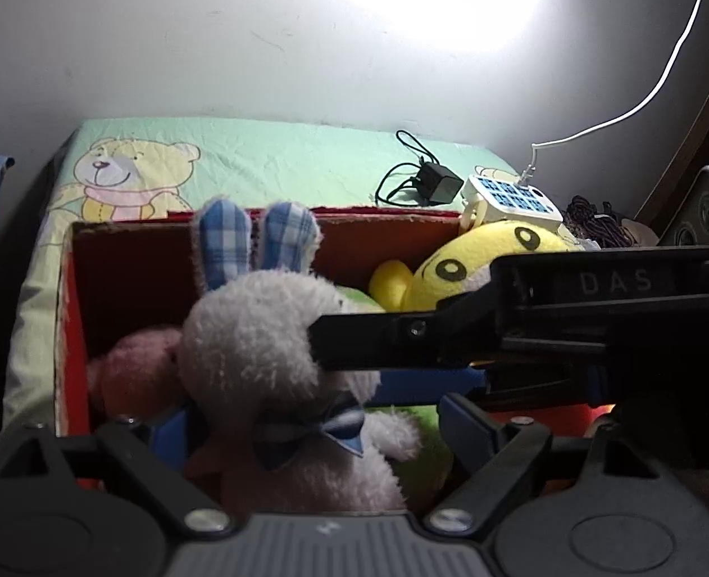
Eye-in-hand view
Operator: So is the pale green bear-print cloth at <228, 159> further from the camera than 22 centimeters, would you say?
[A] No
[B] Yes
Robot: B
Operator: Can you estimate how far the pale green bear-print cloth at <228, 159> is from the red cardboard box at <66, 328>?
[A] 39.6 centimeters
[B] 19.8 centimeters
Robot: A
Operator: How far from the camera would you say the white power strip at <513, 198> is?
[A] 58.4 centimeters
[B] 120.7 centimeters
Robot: A
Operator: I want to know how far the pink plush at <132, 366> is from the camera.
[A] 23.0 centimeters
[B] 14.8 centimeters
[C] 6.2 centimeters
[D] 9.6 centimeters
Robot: B
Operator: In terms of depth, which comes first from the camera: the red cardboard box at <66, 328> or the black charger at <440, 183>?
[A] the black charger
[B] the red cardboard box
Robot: B
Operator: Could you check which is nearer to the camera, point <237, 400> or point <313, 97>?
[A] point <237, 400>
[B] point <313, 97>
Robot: A
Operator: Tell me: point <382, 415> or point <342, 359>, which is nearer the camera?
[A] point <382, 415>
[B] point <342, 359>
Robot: B
